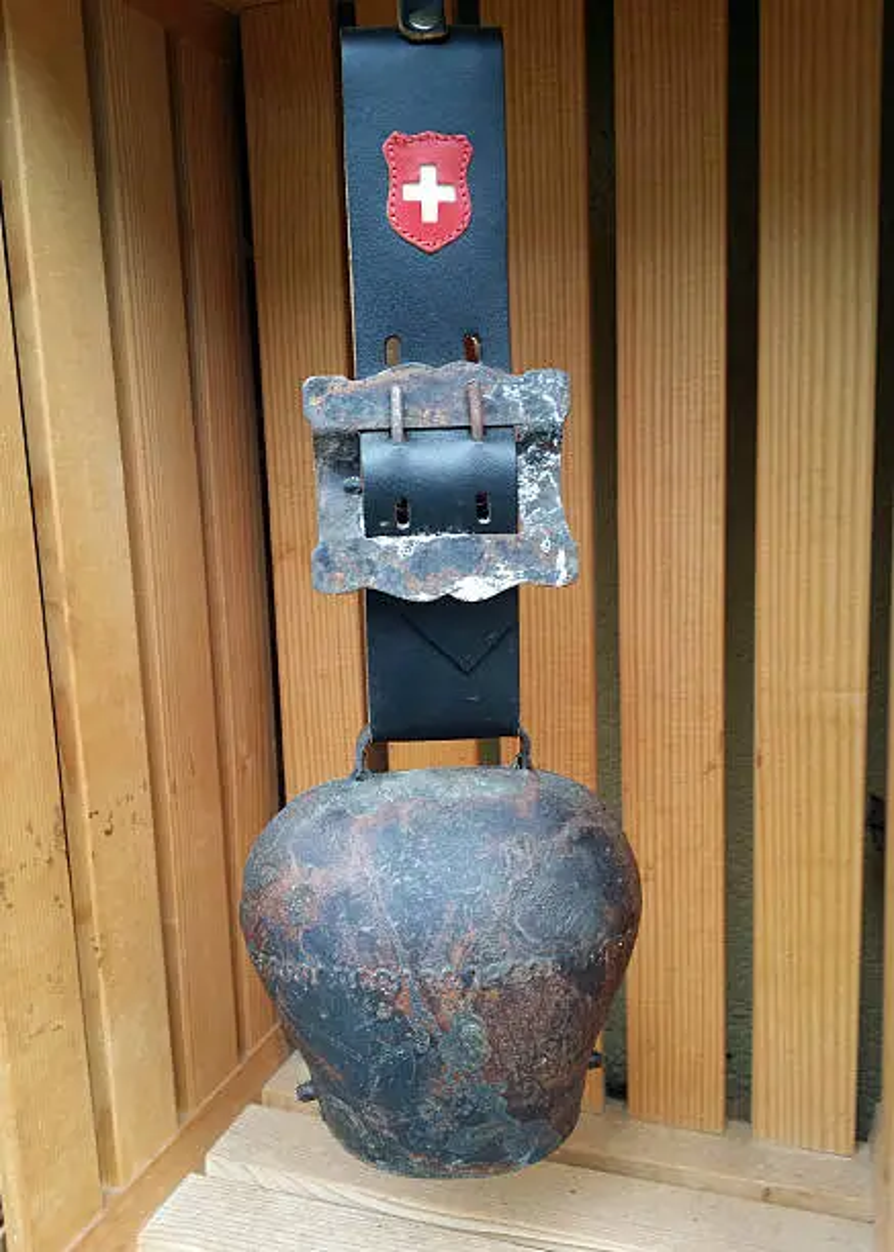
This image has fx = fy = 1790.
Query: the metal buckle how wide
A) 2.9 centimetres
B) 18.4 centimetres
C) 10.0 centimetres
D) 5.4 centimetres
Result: C
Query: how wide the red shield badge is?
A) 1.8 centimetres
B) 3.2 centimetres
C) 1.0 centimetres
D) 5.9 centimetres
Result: B
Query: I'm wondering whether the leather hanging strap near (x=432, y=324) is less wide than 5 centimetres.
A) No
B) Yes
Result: A
